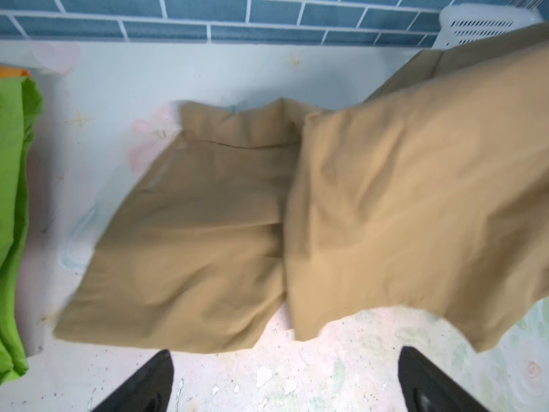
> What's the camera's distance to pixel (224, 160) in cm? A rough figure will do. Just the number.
32
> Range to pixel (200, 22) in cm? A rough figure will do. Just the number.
38
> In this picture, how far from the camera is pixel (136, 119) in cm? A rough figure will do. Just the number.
32
